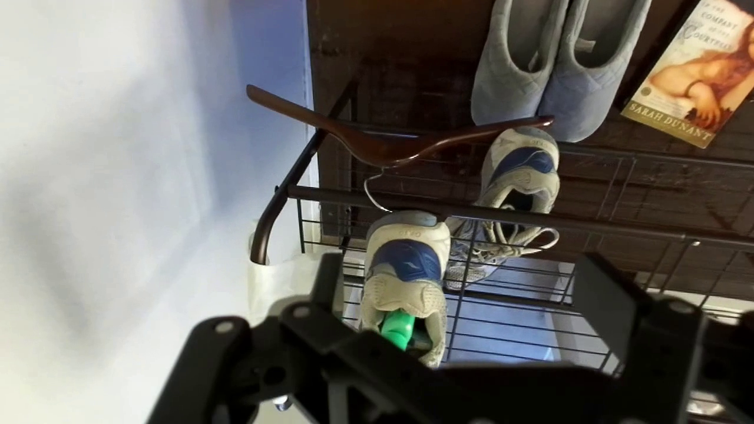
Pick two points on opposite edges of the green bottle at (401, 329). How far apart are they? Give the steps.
Actual size ≈ 2.9 cm
Edges: (383, 320), (412, 335)
Size in pixels = √((412 - 383)² + (335 - 320)²) = 33 px
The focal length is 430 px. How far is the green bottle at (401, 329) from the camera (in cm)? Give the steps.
Depth = focal length · actual size / size in pixels = 430 · 2.9 / 33 = 37.8 cm
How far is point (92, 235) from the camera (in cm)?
59.6
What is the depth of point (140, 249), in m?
0.705
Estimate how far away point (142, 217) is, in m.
0.698
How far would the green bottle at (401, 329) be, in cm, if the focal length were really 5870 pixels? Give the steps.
Depth = focal length · actual size / size in pixels = 5870 · 2.9 / 33 = 515.8 cm
